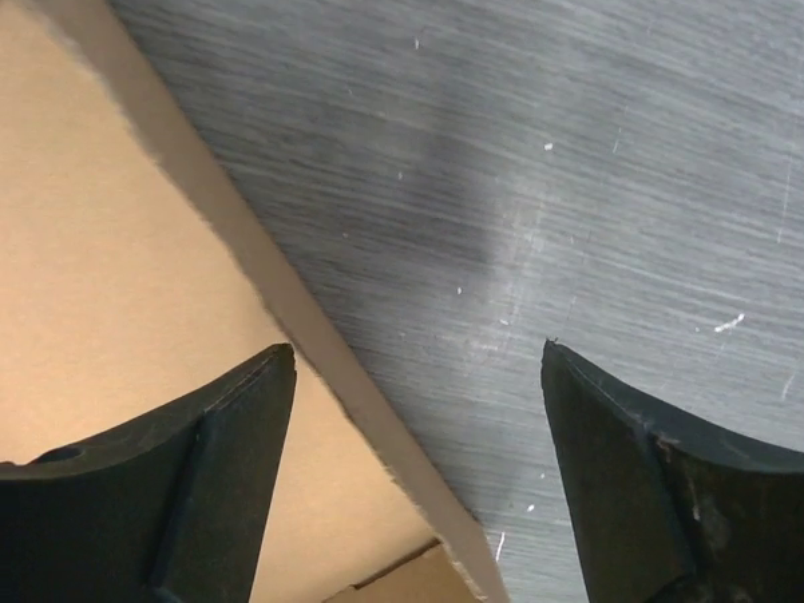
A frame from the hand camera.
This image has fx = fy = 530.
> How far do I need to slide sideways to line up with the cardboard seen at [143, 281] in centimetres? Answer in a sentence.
Centering the tool tip on the cardboard seen at [143, 281] calls for a sideways translation of 9.4 centimetres left.
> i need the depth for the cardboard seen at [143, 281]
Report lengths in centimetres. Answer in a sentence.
The cardboard seen at [143, 281] lies at roughly 18.2 centimetres from the camera.
